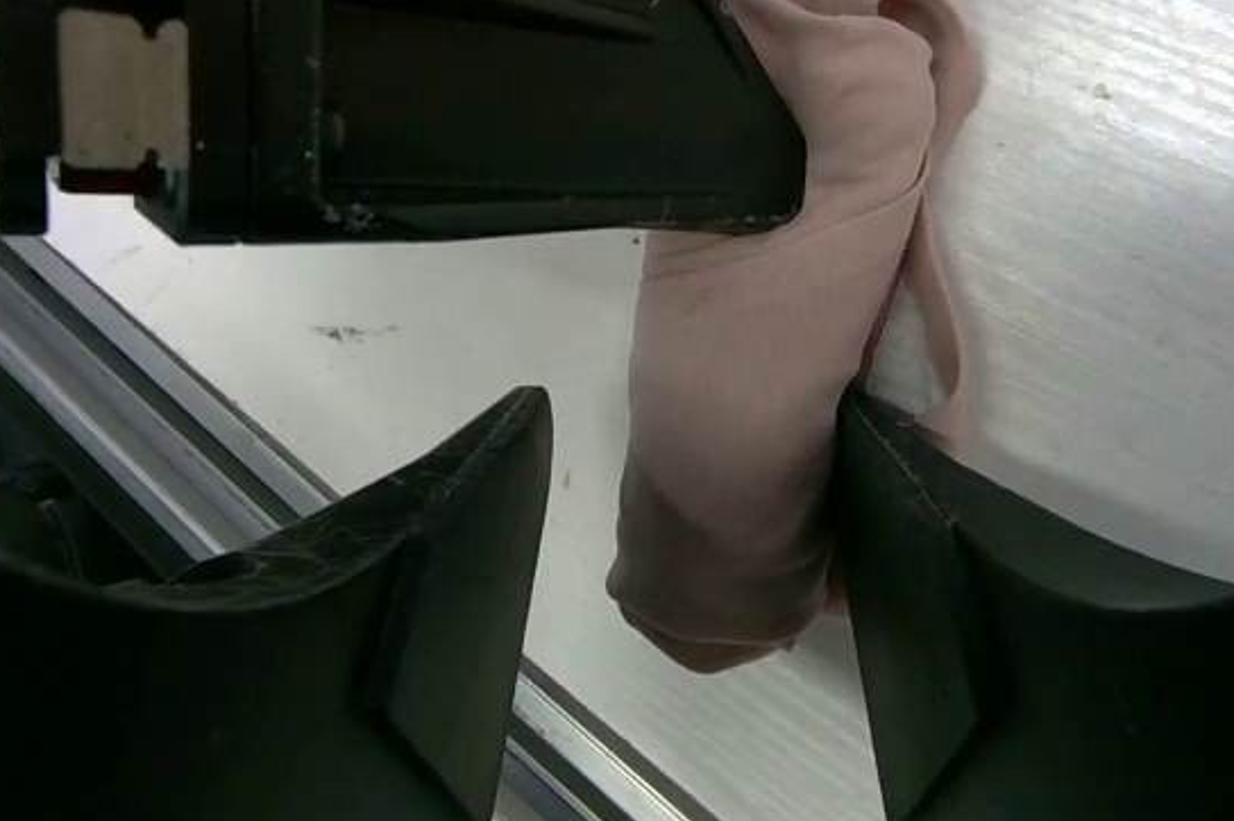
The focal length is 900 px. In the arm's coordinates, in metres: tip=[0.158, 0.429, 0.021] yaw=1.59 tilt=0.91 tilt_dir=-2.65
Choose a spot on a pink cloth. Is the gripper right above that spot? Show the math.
Pink cloth: pixel (758, 329)
Spot straight below the gripper: (674, 395)
Gap right in the image ≈ 0.019 m
Gap up in the image ≈ 0.014 m
Image right, in the arm's axes = (cos(yaw), sin(yaw)) = (cos(1.59), sin(1.59)) = (-0.019, 1.000)
Image up, in the arm's axes = (-sin(yaw), cos(yaw)) = (-1.000, -0.019)
Move = gap right * image right + gap up * image up = 0.019 * (-0.019, 1.000) + 0.014 * (-1.000, -0.019) = (-0.014, 0.019) m
Goal = tip + move = (0.158, 0.429) + (-0.014, 0.019) = (0.144, 0.448) m
Distance to move = sqrt((-0.014)^2 + 0.019^2) = 0.024 m
Lined up (within 0.02 m)? 0.024 >= 0.02, so no
